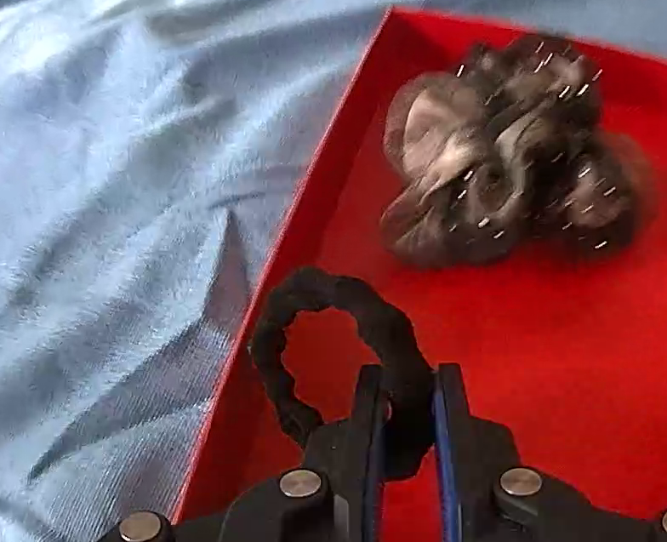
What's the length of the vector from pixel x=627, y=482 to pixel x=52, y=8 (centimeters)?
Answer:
47.7 cm.
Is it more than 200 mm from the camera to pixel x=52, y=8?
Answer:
Yes.
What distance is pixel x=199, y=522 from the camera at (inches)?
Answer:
3.1 in.
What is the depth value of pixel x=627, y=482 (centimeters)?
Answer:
13.7 cm.
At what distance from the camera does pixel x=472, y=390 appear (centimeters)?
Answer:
16.1 cm.
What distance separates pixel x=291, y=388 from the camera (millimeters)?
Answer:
138 mm.
